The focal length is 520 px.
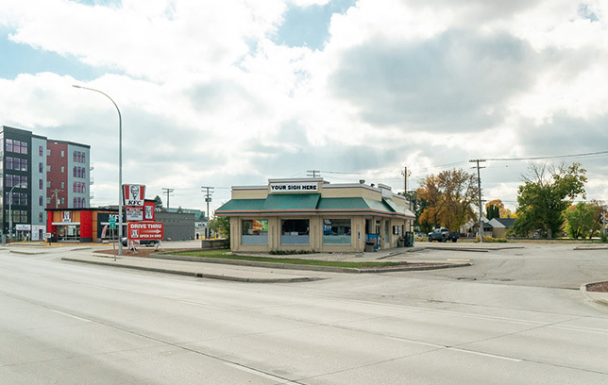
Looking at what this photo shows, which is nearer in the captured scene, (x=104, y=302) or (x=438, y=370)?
(x=438, y=370)

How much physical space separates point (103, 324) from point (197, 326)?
6.74 ft

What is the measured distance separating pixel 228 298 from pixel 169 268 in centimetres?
1292

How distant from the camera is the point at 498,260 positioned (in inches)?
1309

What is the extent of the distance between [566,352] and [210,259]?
2629cm

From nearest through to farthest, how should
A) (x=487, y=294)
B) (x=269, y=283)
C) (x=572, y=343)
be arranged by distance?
(x=572, y=343) → (x=487, y=294) → (x=269, y=283)

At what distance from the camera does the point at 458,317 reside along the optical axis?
12.8 meters

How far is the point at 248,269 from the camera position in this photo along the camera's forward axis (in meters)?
27.9

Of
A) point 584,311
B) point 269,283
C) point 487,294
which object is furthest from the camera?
point 269,283

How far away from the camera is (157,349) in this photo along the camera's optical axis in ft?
28.9

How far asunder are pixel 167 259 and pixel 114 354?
27.4 metres

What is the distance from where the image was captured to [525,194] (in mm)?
73035

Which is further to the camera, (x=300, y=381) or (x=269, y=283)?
(x=269, y=283)

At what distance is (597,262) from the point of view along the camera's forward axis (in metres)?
29.7

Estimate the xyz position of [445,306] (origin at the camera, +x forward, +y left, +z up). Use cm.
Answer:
(1500, -406, -328)

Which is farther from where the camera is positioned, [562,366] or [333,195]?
[333,195]

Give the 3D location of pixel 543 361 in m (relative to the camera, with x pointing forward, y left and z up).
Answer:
(7.96, -3.67, -2.60)

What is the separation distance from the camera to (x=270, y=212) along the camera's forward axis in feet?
127

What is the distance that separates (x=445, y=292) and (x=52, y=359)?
13.4m

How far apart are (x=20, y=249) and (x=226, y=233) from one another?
23.8 meters

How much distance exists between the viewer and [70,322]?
11.6 metres

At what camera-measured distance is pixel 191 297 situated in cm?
1653

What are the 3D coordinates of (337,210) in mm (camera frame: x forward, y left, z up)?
(37074, -2368, -1325)
